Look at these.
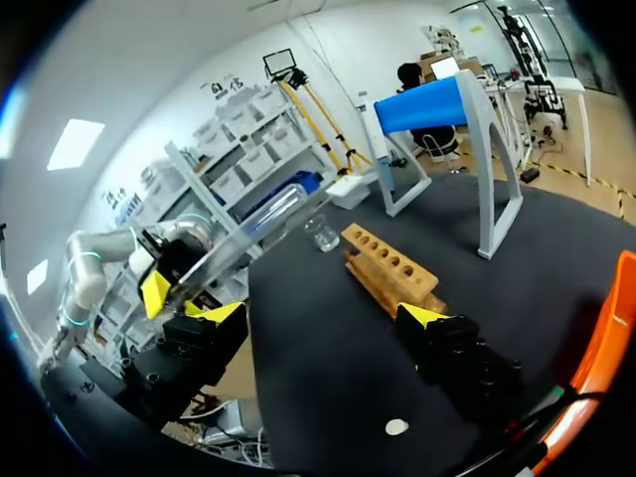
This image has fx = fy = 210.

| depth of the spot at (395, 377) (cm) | 22.3 |
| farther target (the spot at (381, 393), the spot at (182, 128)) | spot at (182, 128) |
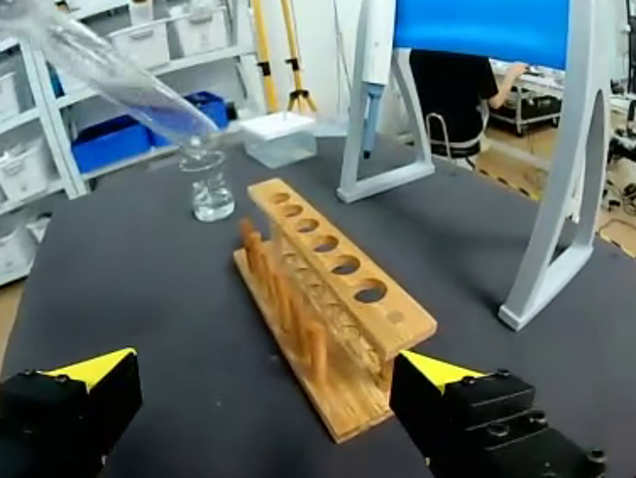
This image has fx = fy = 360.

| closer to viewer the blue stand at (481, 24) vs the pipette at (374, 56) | blue stand |
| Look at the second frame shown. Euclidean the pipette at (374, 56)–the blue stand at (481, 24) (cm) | 13.2 |
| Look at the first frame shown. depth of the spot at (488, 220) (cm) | 23.6 |
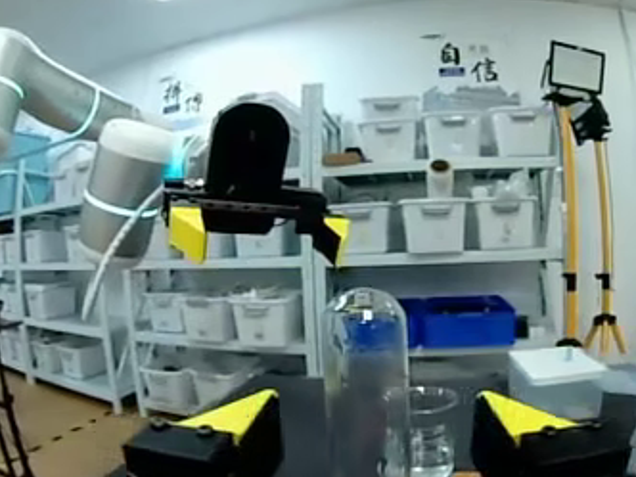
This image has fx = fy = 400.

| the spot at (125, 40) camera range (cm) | 269.0 |
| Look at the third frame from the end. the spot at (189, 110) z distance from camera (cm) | 178.1 |
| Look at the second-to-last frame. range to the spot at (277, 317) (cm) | 30.1 |
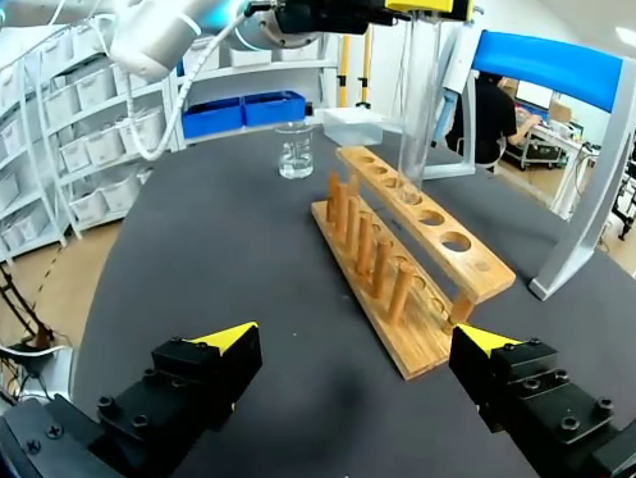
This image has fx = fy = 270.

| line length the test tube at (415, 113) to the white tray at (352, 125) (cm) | 40.5 |
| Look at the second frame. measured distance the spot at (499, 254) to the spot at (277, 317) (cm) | 24.6 |
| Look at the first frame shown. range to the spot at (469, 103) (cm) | 17.6 |
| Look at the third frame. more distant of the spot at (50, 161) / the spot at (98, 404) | spot at (50, 161) |
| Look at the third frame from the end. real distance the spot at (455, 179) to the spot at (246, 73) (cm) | 204.5 |
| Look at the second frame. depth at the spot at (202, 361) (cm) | 28.0 |
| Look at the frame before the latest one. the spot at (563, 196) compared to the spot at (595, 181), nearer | spot at (563, 196) |
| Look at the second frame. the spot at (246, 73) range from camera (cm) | 216.3 |
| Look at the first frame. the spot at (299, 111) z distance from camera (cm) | 167.7 |
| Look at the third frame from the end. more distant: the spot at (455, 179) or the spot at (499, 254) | spot at (455, 179) |
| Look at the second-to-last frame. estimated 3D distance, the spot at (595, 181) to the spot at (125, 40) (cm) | 346.1 |
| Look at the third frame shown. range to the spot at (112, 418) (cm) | 214.6 |
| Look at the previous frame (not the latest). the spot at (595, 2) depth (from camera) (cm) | 191.6 |
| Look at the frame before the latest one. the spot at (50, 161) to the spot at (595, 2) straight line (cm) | 447.6 |
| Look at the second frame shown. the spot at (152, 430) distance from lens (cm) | 22.2 |
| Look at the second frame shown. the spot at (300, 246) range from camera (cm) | 26.0 |
